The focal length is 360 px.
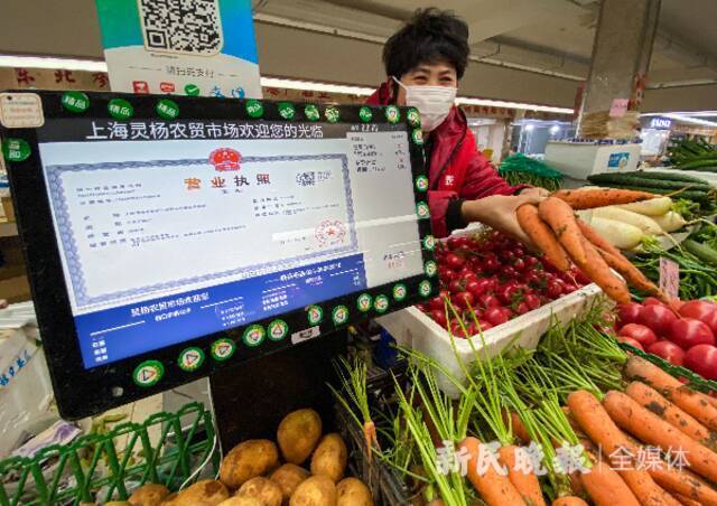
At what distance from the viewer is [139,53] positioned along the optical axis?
0.58m

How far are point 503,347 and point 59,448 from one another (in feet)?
3.22

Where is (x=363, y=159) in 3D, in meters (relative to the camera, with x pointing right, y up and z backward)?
(0.01, 0.18, -0.69)

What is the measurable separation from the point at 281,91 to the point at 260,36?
140 centimetres

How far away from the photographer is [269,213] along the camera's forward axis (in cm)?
60

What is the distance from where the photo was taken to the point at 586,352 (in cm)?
103

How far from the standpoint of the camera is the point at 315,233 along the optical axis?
646 mm

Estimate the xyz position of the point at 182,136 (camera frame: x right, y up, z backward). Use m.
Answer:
(-0.26, 0.17, -0.53)

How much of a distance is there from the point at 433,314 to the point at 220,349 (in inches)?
24.7

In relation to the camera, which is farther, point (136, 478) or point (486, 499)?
point (136, 478)

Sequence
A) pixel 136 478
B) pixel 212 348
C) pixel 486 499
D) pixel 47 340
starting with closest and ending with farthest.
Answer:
1. pixel 47 340
2. pixel 212 348
3. pixel 486 499
4. pixel 136 478

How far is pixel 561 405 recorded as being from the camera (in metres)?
0.95

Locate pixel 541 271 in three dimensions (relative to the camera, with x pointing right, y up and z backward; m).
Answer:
(0.66, -0.07, -1.27)

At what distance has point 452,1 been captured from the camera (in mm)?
4363

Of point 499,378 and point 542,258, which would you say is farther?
point 542,258

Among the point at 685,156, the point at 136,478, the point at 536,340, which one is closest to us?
the point at 136,478

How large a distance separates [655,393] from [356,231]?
0.87 m

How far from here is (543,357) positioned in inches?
40.9

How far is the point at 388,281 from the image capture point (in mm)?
726

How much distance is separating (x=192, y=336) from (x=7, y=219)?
348cm

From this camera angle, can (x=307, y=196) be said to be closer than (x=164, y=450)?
Yes

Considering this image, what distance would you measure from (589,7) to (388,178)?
584cm

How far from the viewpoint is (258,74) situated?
72 cm
